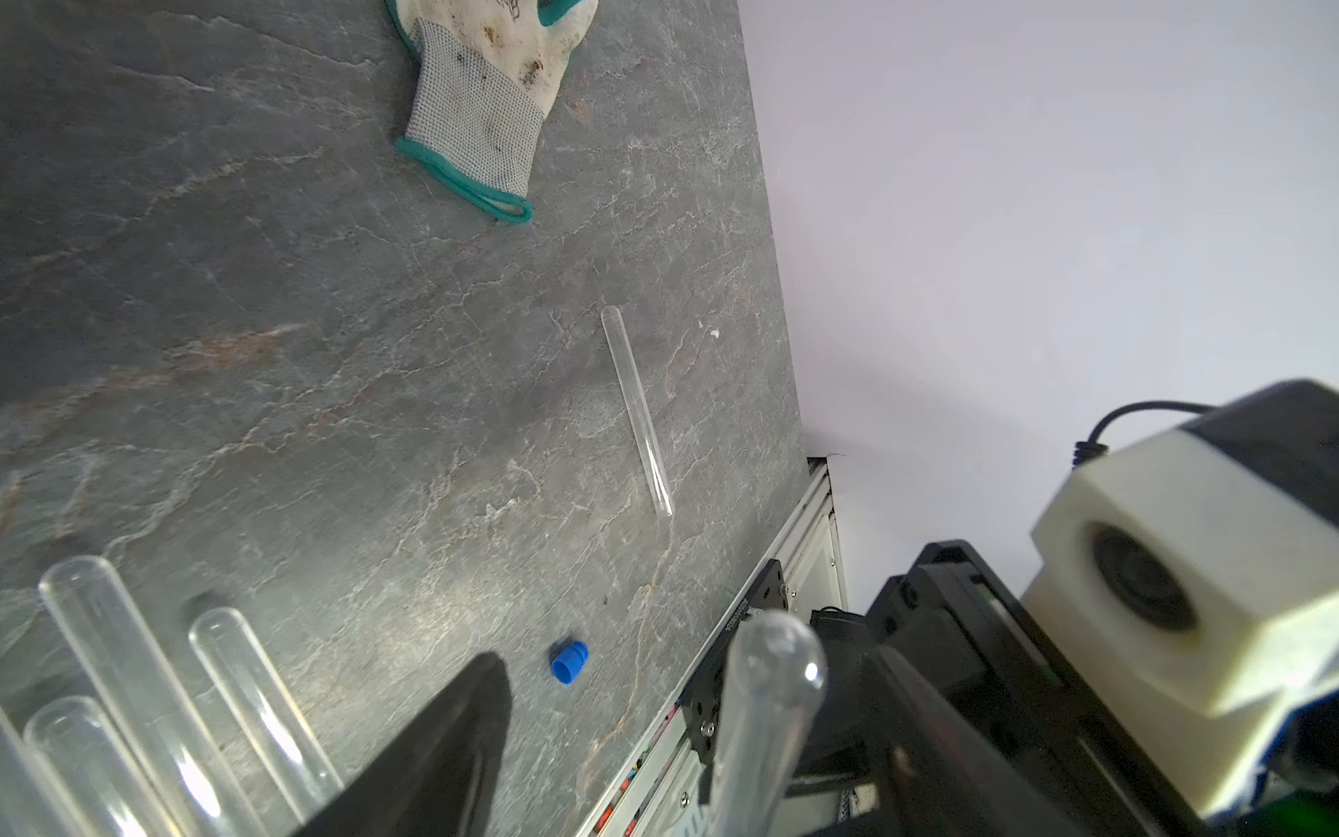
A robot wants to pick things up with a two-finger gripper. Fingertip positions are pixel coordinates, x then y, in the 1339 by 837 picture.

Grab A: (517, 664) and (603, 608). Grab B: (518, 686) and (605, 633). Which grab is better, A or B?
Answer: B

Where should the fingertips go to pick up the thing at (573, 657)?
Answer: [[550, 626], [577, 691]]

